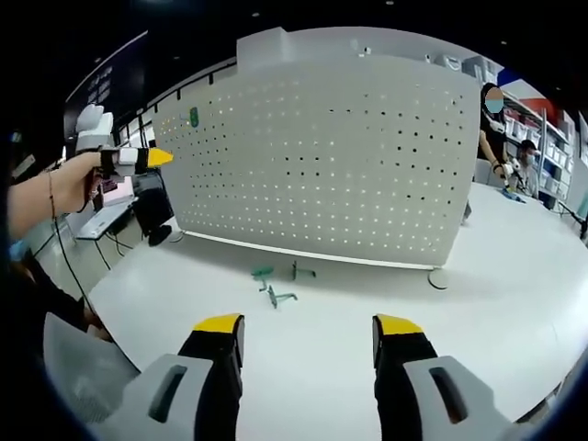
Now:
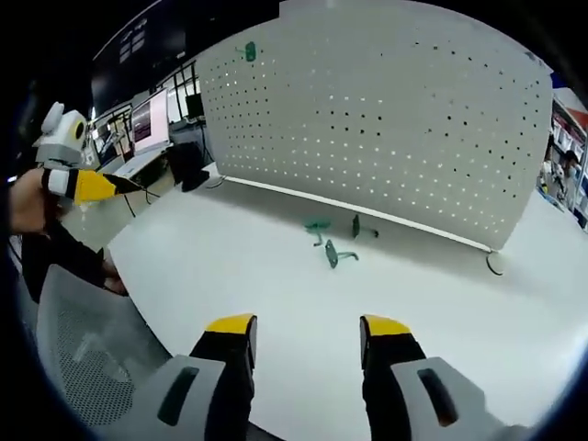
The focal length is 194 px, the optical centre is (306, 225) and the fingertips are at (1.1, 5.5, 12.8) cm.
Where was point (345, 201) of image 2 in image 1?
[287, 247]
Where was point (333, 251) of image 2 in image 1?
[273, 295]
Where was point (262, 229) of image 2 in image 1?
[217, 279]
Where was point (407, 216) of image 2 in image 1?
[346, 253]
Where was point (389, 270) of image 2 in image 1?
[326, 305]
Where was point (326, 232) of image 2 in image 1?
[269, 278]
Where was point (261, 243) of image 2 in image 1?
[216, 291]
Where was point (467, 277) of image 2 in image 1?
[409, 297]
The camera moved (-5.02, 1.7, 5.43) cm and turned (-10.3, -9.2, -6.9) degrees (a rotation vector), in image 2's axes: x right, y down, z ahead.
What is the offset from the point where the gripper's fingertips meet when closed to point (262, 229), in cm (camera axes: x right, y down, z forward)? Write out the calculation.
In image 1: (217, 279)
Lens distortion: too large to triangulate
Depth by eye ≈ 33.7 cm
Right of the camera ≈ -7.8 cm
Down from the camera ≈ 0.6 cm
Offset = (right, down, depth) - fingertips = (-7.8, 0.6, 33.7) - (1.1, 5.5, 12.8) = (-8.9, -4.9, 20.9) cm
Between the fingers? no
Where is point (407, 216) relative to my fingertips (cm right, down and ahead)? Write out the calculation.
In image 1: (346, 253)
Lens distortion: too large to triangulate
Depth by eye ≈ 31.5 cm
Right of the camera ≈ 18.1 cm
Down from the camera ≈ -1.7 cm
Offset = (right, down, depth) - fingertips = (18.1, -1.7, 31.5) - (1.1, 5.5, 12.8) = (17.0, -7.2, 18.7) cm
Between the fingers? no
